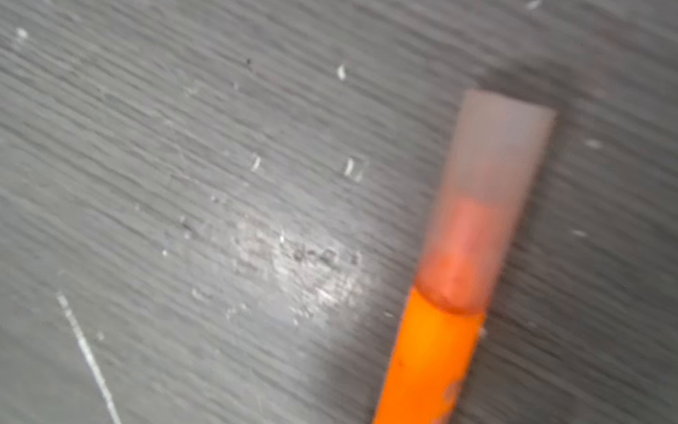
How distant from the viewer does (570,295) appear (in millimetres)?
88

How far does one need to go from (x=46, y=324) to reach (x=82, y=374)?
0.017 m

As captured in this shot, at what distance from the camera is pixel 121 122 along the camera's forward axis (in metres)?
0.114

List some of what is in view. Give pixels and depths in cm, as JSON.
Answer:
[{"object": "orange pen", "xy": [417, 398], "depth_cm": 8.7}]

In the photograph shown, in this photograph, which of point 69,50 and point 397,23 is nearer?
point 397,23

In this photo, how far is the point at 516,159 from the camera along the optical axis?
3.01 inches

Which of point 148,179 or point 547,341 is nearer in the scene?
point 547,341

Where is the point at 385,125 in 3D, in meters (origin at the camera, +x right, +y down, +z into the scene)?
(0.009, -0.016, 0.095)

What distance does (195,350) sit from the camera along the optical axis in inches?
4.78

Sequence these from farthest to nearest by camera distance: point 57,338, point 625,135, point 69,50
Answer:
point 57,338 → point 69,50 → point 625,135

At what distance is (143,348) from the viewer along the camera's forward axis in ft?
0.417

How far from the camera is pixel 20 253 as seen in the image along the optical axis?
13.4 cm

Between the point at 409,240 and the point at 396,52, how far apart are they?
3.5cm

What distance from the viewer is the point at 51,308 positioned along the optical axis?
135mm

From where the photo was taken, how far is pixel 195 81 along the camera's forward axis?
10.6 centimetres

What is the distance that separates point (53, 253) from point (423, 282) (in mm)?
105

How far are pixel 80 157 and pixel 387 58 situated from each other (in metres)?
0.080

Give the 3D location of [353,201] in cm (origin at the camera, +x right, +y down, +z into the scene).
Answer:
(0.3, -0.1, 10.0)
